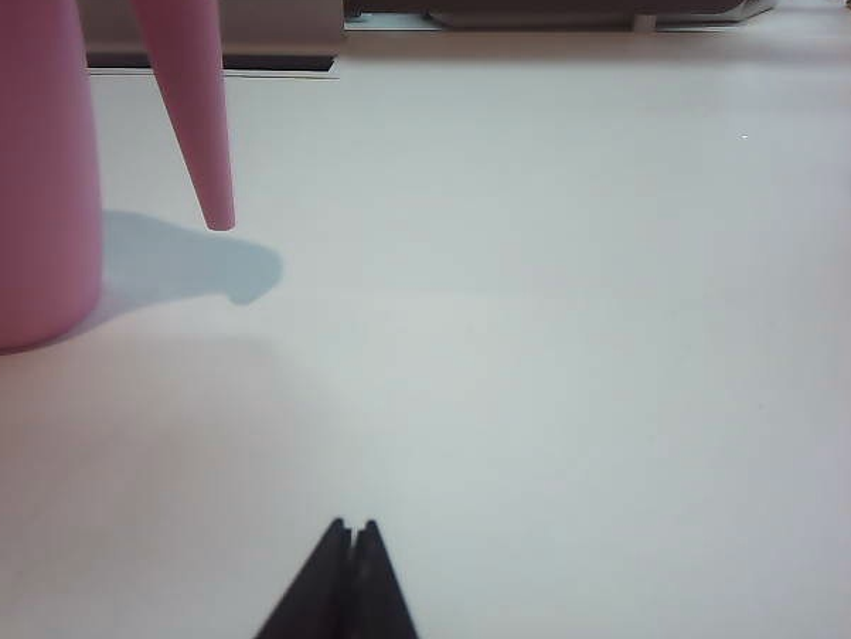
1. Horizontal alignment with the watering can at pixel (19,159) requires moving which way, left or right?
left
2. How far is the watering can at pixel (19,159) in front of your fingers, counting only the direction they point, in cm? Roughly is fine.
18
